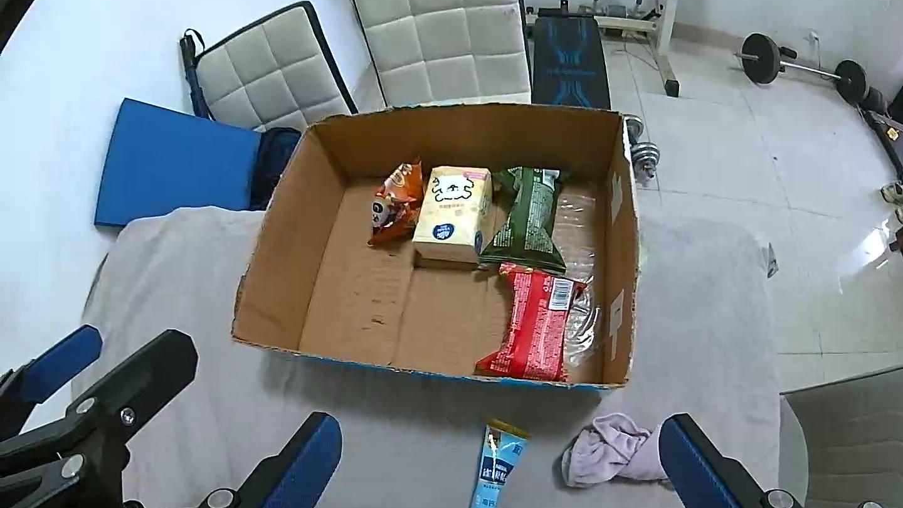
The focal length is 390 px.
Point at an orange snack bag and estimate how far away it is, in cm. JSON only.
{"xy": [394, 203], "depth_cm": 36.5}
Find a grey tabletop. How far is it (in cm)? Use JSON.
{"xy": [375, 444], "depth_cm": 34.4}
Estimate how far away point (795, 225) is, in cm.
114.8
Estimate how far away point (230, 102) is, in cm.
73.3
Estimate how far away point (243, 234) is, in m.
0.45
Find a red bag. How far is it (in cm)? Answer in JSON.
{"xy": [538, 322], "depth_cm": 33.4}
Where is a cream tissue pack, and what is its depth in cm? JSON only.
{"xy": [452, 212], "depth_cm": 36.5}
